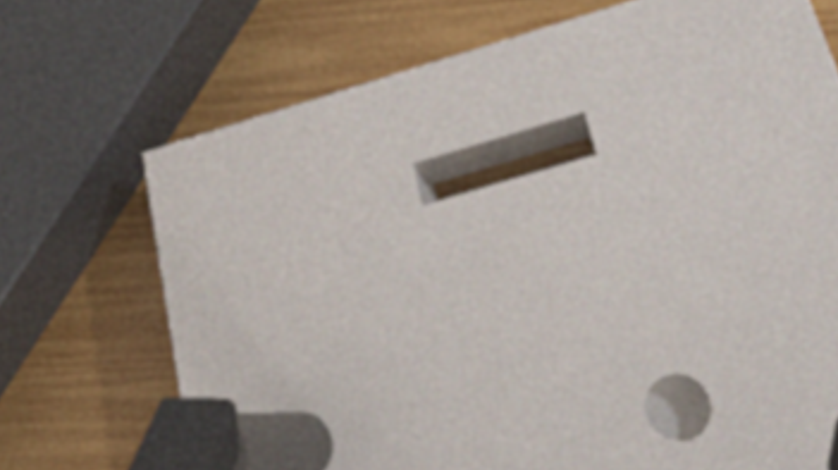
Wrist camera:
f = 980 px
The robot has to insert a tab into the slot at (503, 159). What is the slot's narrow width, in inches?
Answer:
0.4
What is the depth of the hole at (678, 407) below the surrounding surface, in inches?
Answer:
0.2
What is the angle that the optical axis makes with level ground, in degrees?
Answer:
74
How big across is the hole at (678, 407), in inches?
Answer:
0.5
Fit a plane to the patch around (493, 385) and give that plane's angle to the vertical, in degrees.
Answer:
90
